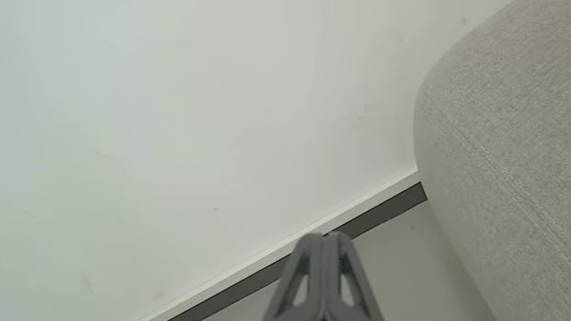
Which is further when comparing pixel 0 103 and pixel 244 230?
pixel 244 230

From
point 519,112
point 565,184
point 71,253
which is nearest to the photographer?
point 565,184

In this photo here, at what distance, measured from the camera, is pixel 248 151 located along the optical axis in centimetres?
73.0

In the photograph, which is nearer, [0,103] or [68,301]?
[0,103]

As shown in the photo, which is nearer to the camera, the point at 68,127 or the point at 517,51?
the point at 517,51

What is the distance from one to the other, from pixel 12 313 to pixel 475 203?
88.0cm

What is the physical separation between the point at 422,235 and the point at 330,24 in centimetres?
36.3

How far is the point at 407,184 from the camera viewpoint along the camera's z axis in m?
0.761

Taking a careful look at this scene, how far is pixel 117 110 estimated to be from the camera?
0.687m

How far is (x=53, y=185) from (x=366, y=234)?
1.710 feet

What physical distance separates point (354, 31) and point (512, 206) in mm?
439

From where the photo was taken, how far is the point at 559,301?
0.714 feet

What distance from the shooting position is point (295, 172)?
752 mm

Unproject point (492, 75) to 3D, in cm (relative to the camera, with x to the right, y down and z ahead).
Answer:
(15.6, -6.5, 34.1)

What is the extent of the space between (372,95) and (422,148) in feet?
0.953

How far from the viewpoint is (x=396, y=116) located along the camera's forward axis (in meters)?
0.718

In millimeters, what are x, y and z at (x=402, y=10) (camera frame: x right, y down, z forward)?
(161, -206, 643)

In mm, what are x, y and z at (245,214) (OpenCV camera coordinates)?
(-70, 94, 785)

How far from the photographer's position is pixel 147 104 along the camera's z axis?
0.685 m

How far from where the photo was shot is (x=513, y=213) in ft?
0.867

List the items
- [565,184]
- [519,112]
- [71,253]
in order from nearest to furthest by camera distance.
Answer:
[565,184]
[519,112]
[71,253]

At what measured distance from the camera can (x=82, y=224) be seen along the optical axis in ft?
2.538

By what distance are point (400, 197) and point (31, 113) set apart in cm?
58.1
